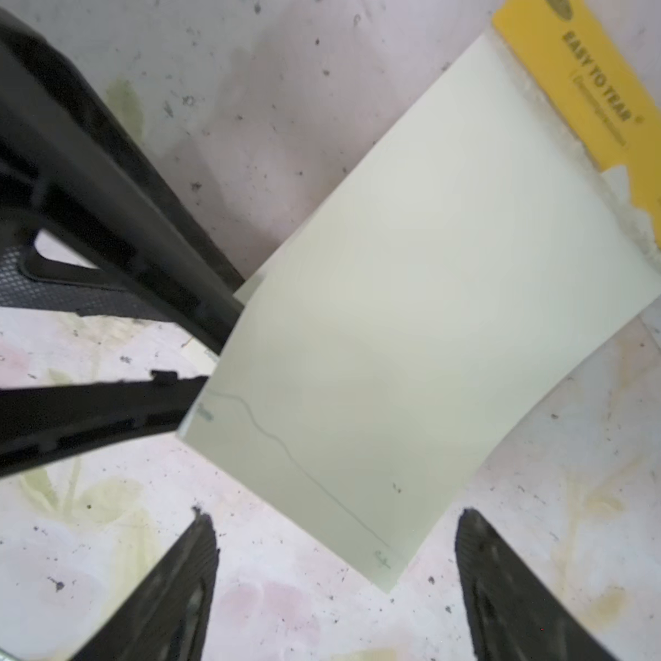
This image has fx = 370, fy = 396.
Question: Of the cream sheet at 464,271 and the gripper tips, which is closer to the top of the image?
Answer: The cream sheet at 464,271

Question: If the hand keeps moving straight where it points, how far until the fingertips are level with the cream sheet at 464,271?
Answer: 5.3 cm

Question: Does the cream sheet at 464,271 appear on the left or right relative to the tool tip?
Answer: Right

